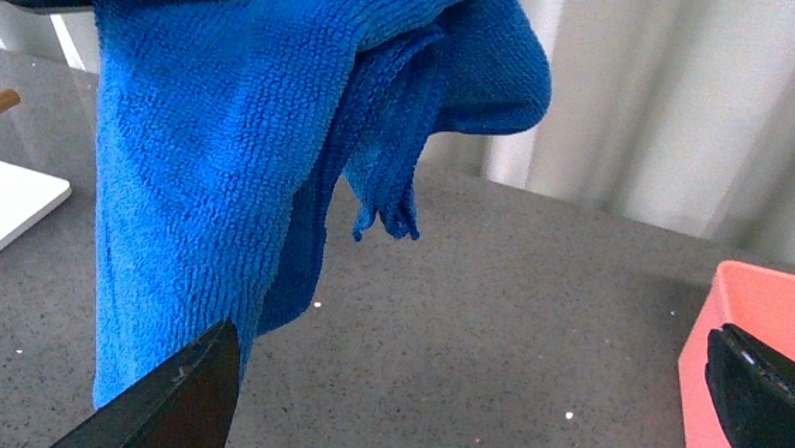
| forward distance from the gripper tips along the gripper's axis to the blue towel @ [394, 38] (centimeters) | 8.0 |
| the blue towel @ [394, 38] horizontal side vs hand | left |
